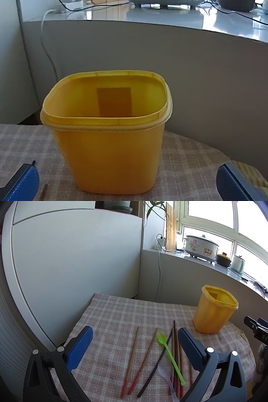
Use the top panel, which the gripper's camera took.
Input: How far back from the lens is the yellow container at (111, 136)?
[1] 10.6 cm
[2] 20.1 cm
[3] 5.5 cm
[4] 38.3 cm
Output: 2
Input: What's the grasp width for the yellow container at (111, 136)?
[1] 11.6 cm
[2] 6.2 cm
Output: 1
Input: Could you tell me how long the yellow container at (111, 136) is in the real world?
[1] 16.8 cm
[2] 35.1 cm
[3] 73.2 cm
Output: 1
